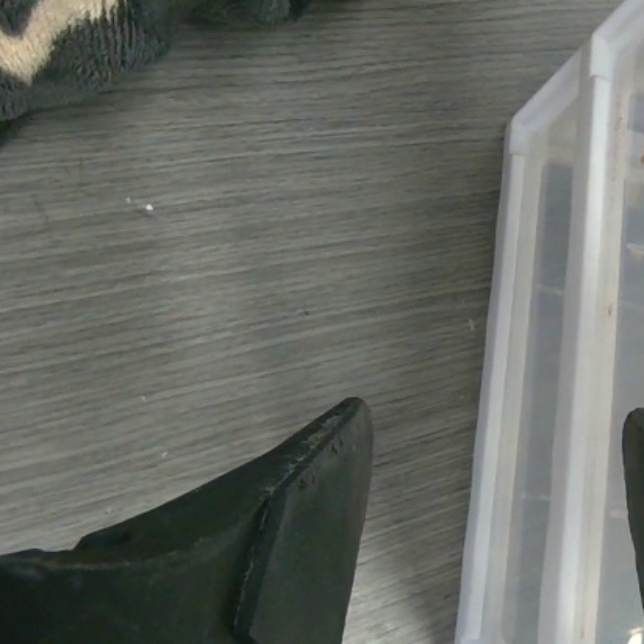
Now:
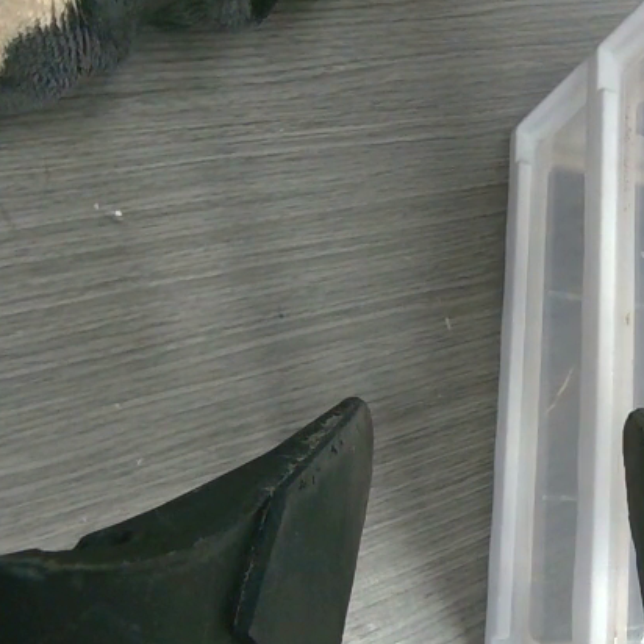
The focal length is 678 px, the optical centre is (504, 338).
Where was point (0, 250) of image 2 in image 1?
[33, 241]
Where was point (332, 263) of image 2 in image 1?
[358, 262]
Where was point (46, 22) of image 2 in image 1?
[95, 15]
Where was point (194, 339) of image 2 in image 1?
[221, 334]
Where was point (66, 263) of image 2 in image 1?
[97, 255]
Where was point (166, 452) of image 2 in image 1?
[190, 446]
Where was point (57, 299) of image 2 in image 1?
[87, 291]
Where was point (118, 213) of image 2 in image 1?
[149, 207]
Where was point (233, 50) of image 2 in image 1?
[265, 49]
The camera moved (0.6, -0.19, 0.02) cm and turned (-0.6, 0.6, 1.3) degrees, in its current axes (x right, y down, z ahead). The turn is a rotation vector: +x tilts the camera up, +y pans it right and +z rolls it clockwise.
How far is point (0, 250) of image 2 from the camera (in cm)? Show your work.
Match in image 1: (33, 241)
Lens distortion: too large to triangulate
Depth by eye ~ 21.0 cm
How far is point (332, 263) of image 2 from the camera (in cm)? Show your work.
Match in image 1: (358, 262)
Lens distortion: small
With the camera's turn undone = (358, 262) rotated by (0.6, -0.6, -1.3) degrees = (349, 258)
Parallax in x = 349 - 332 = 17 px
Pixels from centre = 349 - 504 = -155 px
Depth = (focal length * move right - pixels from centre * move ahead) / parallax = (678 * 0.6 - (-155) * 0.02) / 17 = (406.8 - (-3.1)) / 17 = 409.9 / 17 = 24.1 cm
